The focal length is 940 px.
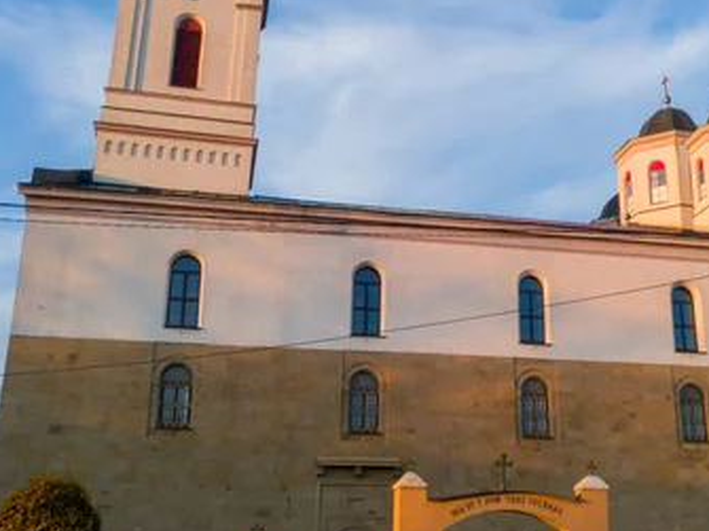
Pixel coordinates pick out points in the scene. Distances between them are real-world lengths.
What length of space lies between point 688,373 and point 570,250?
16.4 ft

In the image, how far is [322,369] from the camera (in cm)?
2488

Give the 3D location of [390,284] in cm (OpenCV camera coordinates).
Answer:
(100, 52, 2592)

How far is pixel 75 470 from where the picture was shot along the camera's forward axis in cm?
2317

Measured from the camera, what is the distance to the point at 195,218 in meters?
25.3

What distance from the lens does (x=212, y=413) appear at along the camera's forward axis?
24.1 metres

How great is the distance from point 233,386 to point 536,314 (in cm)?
876

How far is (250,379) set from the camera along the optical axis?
2448cm

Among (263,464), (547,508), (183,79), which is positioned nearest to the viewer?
(547,508)

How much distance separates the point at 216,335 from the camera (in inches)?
970

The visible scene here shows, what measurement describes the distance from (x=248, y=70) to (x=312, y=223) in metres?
5.78

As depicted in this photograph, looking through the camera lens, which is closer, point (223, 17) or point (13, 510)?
point (13, 510)

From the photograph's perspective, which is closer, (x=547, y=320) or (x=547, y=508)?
(x=547, y=508)

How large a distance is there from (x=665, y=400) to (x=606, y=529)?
35.5 ft

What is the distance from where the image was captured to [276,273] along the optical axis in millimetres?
25374

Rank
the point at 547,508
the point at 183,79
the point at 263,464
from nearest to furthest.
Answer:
1. the point at 547,508
2. the point at 263,464
3. the point at 183,79

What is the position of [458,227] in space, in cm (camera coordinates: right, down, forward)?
(296, -108, 2661)

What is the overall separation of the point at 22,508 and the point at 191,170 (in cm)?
1217

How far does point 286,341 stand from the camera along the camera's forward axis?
979 inches

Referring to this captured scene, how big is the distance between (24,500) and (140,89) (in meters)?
13.8

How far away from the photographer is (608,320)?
2691 cm

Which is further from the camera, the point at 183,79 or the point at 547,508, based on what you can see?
the point at 183,79

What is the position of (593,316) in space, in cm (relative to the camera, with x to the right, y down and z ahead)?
(695, 149, 2686)
